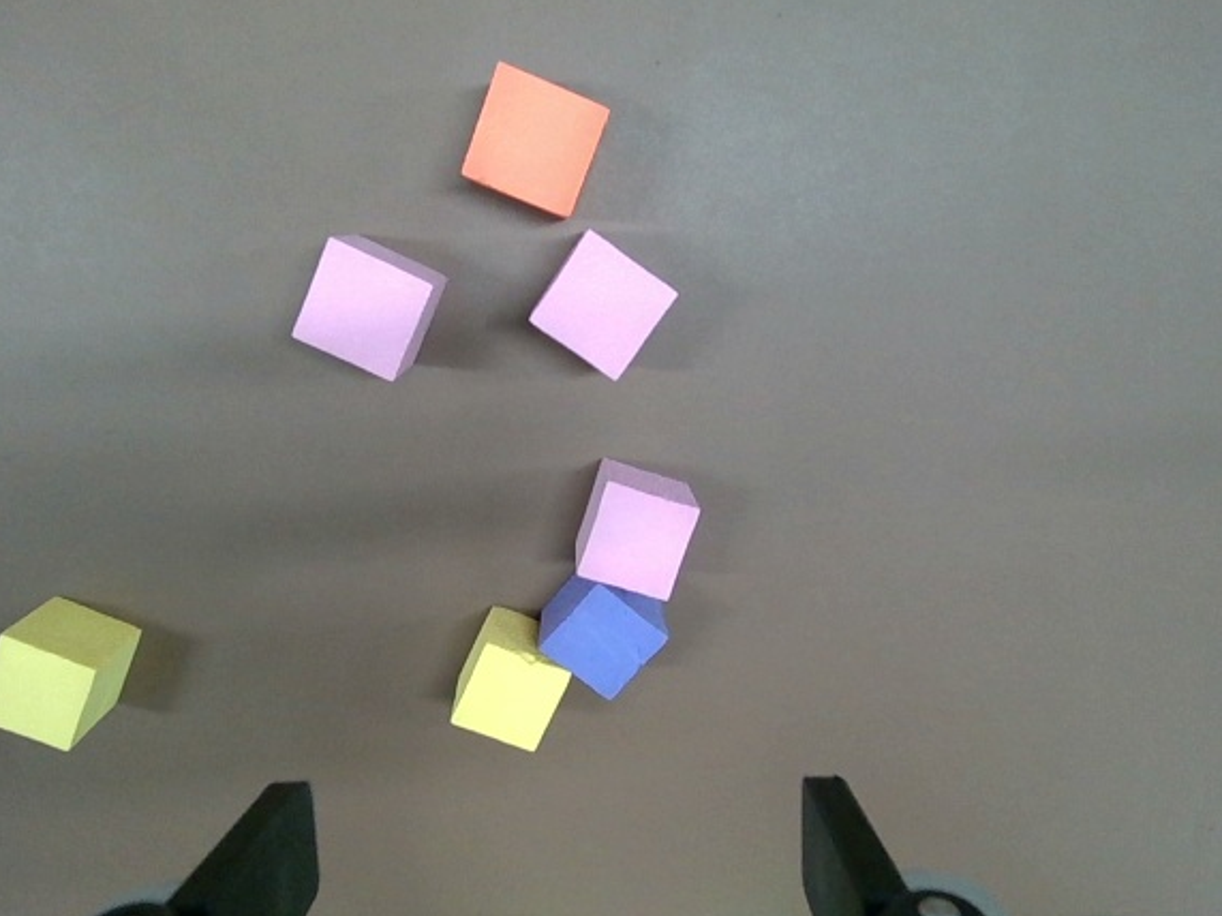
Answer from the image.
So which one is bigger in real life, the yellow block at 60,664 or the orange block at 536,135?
the yellow block

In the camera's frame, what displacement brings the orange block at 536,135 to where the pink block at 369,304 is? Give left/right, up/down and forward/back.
left: 3.6 inches, down: 3.3 inches, forward: 0.6 inches

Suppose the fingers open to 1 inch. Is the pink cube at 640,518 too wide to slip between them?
yes

